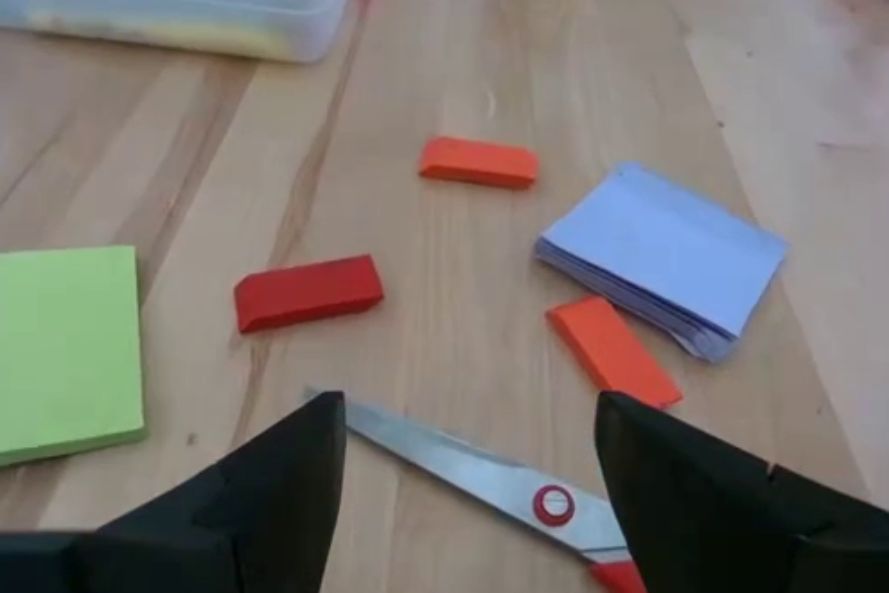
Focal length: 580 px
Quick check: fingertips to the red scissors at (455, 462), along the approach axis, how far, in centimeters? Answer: approximately 4.5 cm
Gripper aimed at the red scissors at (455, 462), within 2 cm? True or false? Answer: false
